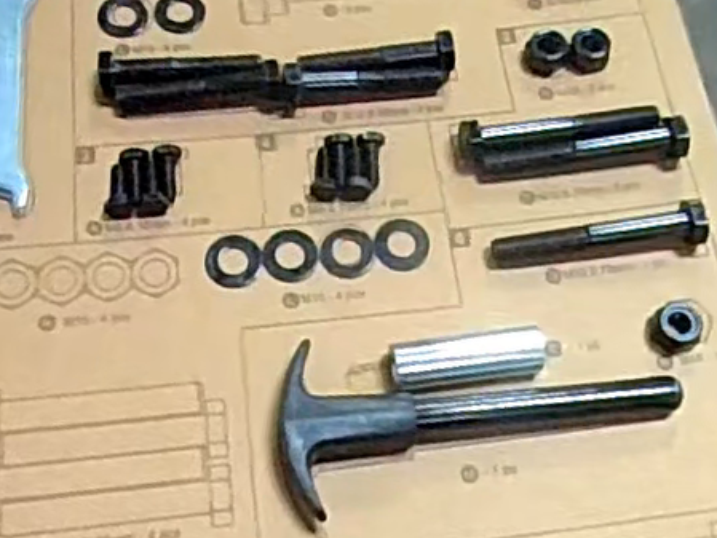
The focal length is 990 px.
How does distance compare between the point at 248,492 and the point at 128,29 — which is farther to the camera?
the point at 128,29

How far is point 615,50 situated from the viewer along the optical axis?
1.274 feet

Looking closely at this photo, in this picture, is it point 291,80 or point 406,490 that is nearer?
point 406,490

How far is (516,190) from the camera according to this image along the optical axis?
36.6 centimetres

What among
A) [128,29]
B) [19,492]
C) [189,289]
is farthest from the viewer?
[128,29]

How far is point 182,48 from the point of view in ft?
1.251

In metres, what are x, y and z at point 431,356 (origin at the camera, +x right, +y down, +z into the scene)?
(0.024, 0.029, 0.326)

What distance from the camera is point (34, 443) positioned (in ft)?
1.046

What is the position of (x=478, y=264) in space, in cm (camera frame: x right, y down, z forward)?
(4.3, -0.2, 35.3)

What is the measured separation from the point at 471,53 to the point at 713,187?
0.346 ft

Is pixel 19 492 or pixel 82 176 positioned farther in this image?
pixel 82 176

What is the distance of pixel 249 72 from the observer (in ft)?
1.208

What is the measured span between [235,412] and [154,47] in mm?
149

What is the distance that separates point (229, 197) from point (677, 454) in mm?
178

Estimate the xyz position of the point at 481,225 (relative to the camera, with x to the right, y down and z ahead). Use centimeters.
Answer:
(4.5, -1.6, 35.8)

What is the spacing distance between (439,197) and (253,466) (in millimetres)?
118

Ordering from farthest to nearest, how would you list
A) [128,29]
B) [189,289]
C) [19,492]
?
[128,29], [189,289], [19,492]

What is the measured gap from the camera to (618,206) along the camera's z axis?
1.190 ft

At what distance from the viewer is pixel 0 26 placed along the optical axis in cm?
37.8

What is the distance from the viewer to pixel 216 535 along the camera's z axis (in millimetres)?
311

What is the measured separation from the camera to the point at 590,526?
317 mm

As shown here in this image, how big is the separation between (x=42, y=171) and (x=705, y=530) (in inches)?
10.12

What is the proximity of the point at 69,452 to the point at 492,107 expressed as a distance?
0.648 ft
